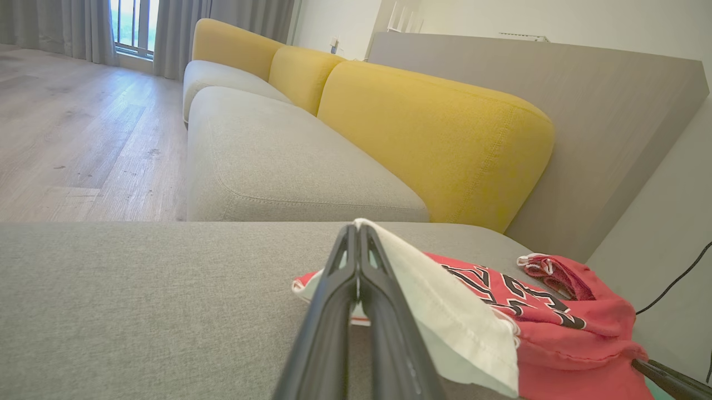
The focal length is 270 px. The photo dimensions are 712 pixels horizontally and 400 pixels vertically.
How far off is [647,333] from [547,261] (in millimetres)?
737

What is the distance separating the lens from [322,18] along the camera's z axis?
2.28 meters

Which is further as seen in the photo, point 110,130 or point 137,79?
point 137,79

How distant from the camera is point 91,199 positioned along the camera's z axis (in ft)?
2.67

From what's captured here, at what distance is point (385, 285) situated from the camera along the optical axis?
0.247ft

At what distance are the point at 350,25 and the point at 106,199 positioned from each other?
1.82 meters

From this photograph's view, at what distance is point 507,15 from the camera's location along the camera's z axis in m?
1.22

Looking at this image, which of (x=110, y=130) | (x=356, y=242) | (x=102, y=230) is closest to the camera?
(x=356, y=242)

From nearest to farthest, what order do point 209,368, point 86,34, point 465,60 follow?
point 209,368 → point 465,60 → point 86,34

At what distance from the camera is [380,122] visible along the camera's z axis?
1036 millimetres

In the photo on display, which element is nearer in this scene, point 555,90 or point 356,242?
point 356,242

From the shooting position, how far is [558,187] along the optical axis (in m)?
0.79

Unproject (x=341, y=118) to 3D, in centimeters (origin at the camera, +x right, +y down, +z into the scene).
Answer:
(-6.9, -44.8, 129.7)

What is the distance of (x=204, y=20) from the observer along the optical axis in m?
2.12

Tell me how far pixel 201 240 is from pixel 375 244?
24.4cm

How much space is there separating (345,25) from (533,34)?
1.32m

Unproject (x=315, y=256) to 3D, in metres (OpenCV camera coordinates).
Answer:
(-0.045, 0.050, 0.299)

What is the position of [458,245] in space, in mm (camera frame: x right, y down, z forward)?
(175, 58, 460)

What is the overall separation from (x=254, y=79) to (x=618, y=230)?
210.3 centimetres

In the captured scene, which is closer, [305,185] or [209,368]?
[209,368]

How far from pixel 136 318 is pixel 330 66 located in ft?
5.25

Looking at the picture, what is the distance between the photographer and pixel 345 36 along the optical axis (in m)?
1.94

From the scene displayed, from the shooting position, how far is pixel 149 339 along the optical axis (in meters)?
0.17
